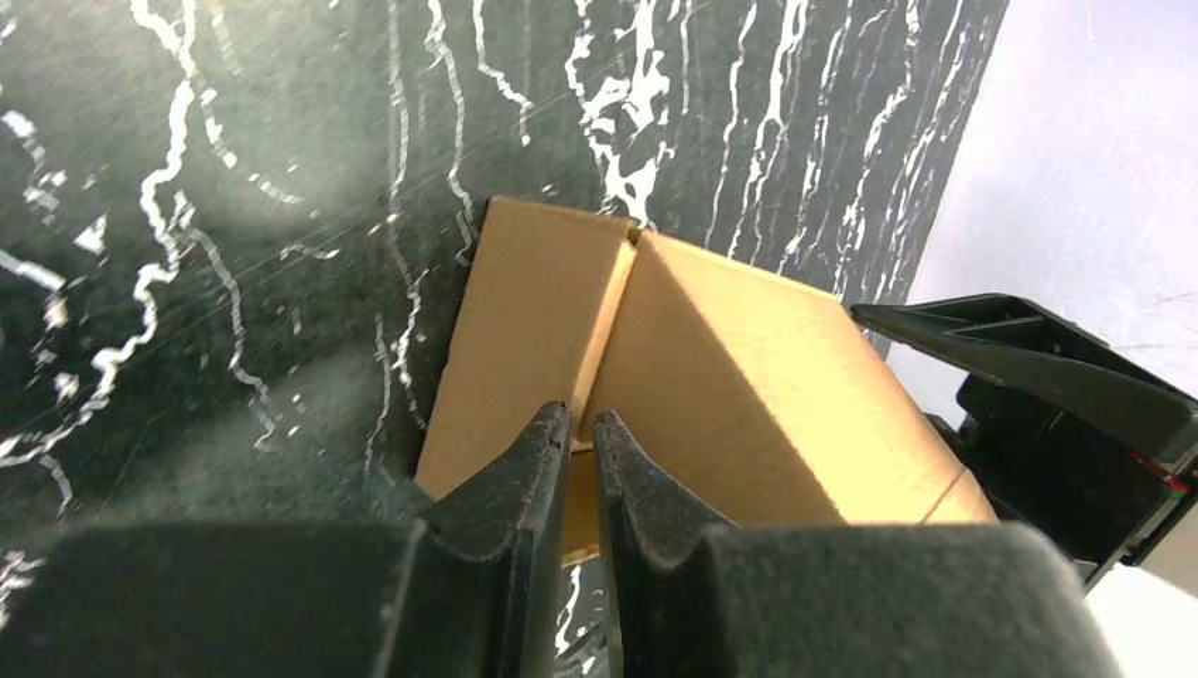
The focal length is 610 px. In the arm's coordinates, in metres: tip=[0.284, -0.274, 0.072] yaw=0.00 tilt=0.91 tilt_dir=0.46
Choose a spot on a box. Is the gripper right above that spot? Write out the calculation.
Box: at (618, 321)
Going straight down, the gripper lands at: (496, 373)
Error right in the image ≈ 0.018 m
Error up in the image ≈ 0.018 m
Image right, in the arm's axes = (cos(yaw), sin(yaw)) = (cos(0.00), sin(0.00)) = (1.000, 0.000)
Image up, in the arm's axes = (-sin(yaw), cos(yaw)) = (0.000, 1.000)
Move = error right * image right + error up * image up = 0.018 * (1.000, 0.000) + 0.018 * (0.000, 1.000) = (0.018, 0.018) m
Goal = tip + move = (0.284, -0.274) + (0.018, 0.018) = (0.302, -0.256) m
Length of the move = sqrt(0.018^2 + 0.018^2) = 0.025 m
Lined up (within 0.02 m)? 0.025 >= 0.02, so no
